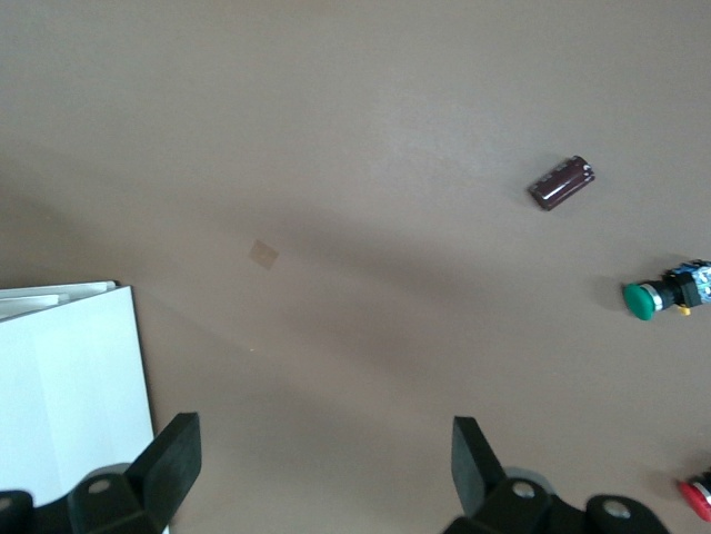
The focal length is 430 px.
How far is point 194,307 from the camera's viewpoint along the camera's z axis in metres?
0.510

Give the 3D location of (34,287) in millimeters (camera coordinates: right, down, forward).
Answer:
(-404, 23, 532)

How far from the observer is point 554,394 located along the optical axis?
0.469 metres

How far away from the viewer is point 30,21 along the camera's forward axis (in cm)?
47.5

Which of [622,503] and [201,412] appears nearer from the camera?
[622,503]

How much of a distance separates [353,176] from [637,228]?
291mm

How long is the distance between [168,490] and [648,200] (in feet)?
1.540

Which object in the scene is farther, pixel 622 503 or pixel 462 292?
pixel 462 292

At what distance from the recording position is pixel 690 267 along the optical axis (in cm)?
41.2

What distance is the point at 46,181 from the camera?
50.8 cm

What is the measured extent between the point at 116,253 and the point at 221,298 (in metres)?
0.141

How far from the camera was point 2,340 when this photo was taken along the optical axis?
0.352 metres

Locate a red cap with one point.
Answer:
(699, 496)

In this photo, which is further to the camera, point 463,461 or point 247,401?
point 247,401

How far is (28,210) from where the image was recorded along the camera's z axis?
51.8cm

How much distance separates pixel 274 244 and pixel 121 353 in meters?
0.218

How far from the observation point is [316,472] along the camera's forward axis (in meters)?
0.529

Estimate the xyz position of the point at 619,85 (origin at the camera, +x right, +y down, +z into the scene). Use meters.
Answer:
(0.248, -0.174, 0.404)
